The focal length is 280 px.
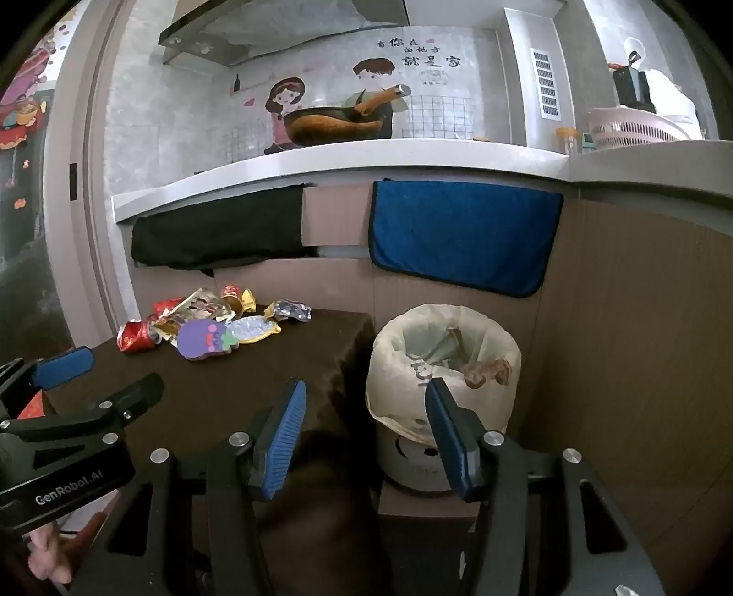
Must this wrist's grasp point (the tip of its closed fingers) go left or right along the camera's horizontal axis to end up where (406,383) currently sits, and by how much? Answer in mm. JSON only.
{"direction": "right", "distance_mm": 51}

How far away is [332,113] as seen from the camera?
0.597 m

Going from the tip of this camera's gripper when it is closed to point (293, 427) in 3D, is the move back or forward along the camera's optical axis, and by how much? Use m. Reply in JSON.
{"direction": "back", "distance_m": 0.033}

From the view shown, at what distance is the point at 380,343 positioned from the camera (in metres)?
0.419

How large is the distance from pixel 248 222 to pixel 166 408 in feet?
1.401

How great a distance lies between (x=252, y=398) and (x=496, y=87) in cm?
122.1

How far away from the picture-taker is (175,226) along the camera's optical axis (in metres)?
0.617

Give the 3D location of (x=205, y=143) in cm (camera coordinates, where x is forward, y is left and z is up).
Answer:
(104.2, 78.2, 81.8)

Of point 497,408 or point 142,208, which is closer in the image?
point 497,408

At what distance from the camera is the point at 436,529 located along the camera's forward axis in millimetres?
398

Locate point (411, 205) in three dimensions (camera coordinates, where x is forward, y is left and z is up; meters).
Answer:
(0.494, -0.086, 0.194)

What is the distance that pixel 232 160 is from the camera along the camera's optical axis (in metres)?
1.089

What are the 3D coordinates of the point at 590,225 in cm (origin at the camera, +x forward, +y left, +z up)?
(35.6, -38.9, 14.7)

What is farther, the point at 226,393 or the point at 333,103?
the point at 333,103

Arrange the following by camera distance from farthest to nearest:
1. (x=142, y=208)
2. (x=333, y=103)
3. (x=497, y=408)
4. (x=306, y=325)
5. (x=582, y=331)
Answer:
1. (x=333, y=103)
2. (x=142, y=208)
3. (x=306, y=325)
4. (x=582, y=331)
5. (x=497, y=408)

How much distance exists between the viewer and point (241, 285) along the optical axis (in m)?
0.666

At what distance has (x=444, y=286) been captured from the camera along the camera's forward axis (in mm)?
546

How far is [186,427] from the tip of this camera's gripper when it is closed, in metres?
0.289

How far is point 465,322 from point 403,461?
263 millimetres

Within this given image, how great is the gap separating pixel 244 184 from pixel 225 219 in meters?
0.096

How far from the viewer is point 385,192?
495mm

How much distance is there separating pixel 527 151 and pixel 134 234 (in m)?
1.075

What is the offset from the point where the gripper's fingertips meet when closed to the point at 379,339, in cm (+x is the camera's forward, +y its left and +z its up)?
(30.0, -2.0, -0.8)

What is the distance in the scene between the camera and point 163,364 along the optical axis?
0.400 meters

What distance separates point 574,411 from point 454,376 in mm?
298

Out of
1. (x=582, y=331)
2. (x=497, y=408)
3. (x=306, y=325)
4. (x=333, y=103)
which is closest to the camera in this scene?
(x=497, y=408)

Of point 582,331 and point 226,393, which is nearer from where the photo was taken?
point 226,393
